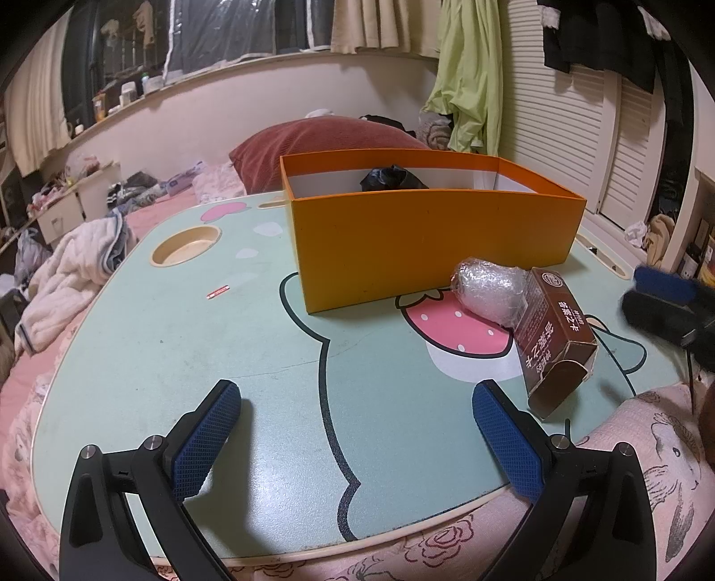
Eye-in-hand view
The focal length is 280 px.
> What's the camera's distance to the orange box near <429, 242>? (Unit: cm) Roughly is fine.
It's roughly 15 centimetres from the lens.
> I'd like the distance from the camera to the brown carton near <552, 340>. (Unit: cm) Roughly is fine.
About 10 centimetres from the camera.
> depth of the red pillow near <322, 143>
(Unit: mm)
339 millimetres.
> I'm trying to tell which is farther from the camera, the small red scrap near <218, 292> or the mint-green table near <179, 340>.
I think the small red scrap.
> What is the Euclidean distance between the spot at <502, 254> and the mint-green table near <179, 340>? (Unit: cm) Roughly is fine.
It's about 23 centimetres.
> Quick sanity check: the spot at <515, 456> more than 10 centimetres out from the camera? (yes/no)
No
